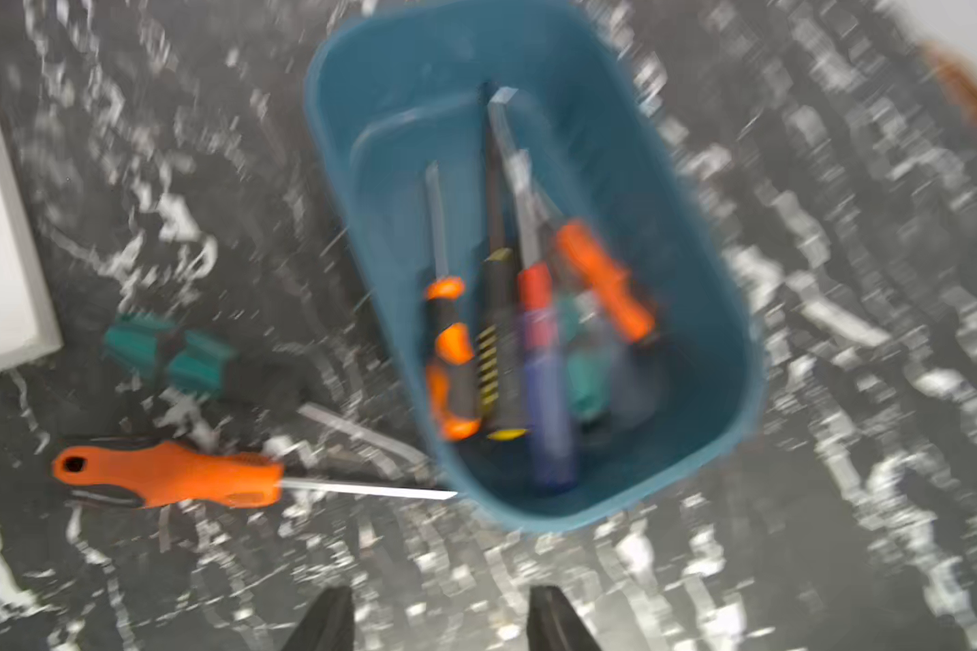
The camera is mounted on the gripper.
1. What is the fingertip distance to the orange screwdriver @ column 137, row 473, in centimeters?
18.4 cm
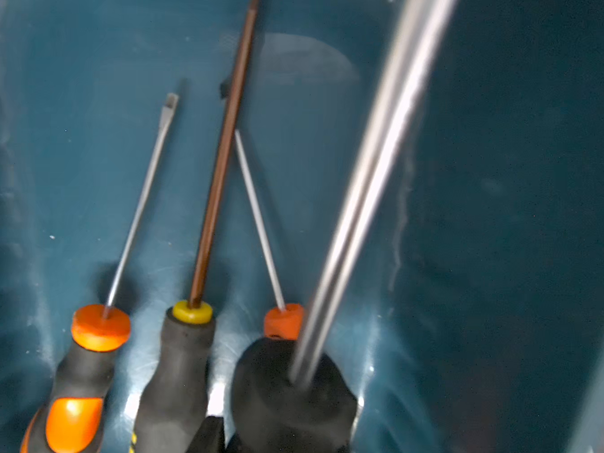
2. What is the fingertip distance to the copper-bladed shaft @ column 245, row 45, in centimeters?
11.1 cm
